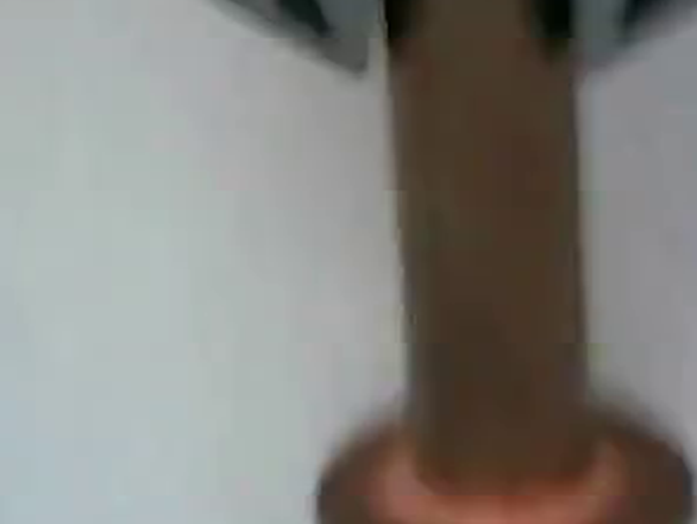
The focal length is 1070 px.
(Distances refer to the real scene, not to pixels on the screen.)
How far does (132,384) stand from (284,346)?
0.072ft

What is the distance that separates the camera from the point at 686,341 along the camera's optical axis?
0.146 metres

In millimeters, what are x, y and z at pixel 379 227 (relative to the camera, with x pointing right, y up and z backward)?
(4, 5, -148)

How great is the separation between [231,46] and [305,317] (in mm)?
39

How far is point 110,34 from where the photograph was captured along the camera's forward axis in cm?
14.9

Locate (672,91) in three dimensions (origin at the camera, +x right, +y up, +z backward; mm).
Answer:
(41, 22, -147)

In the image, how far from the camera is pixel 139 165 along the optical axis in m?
0.148

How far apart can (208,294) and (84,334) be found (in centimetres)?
1.9

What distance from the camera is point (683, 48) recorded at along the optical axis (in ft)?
0.484

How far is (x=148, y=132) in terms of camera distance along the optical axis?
0.148 metres

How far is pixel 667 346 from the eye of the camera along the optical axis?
0.480 feet

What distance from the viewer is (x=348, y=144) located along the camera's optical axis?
0.148 m

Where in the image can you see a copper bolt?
(491, 389)

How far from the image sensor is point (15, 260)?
0.148 metres
